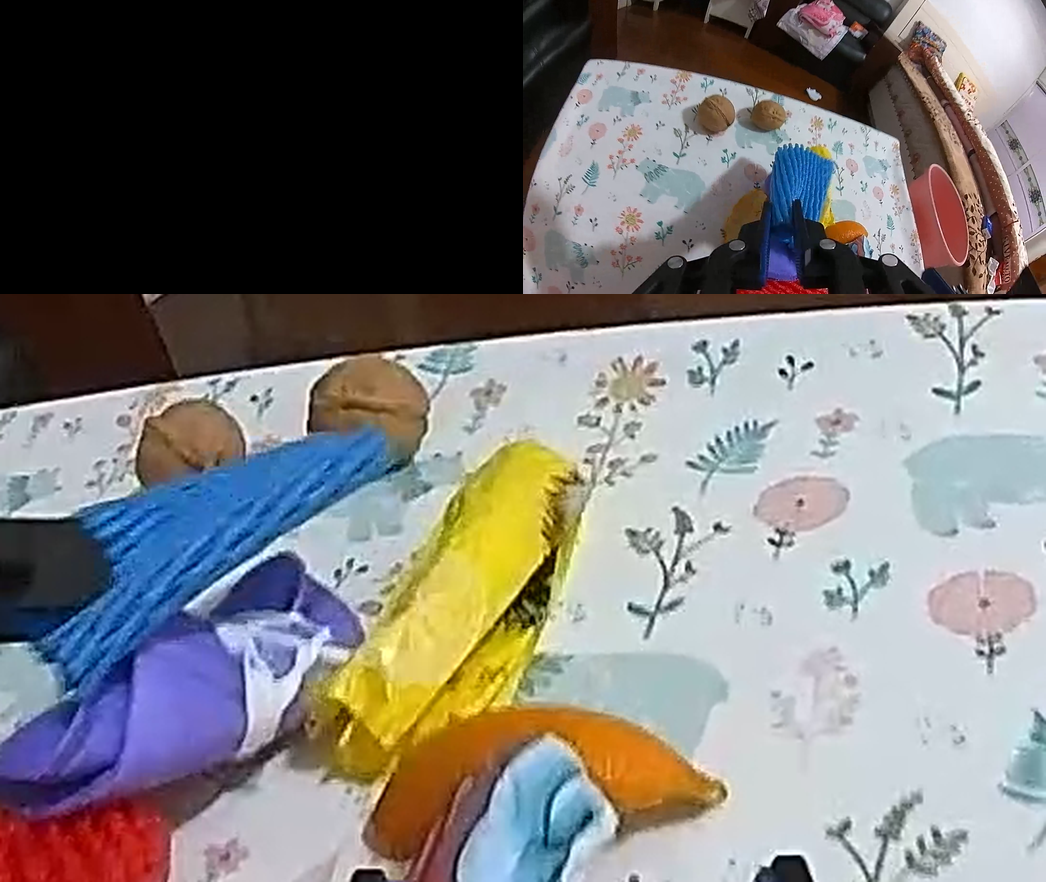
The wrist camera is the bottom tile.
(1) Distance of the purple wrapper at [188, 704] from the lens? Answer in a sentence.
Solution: The camera sees the purple wrapper at [188, 704] at a depth of 22.8 centimetres.
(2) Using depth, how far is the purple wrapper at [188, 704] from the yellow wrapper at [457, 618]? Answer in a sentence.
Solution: A straight line from the purple wrapper at [188, 704] to the yellow wrapper at [457, 618] would be 6.1 centimetres long.
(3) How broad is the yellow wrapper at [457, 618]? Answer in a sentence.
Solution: A grasp on the yellow wrapper at [457, 618] requires a jaw opening of about 3.5 centimetres.
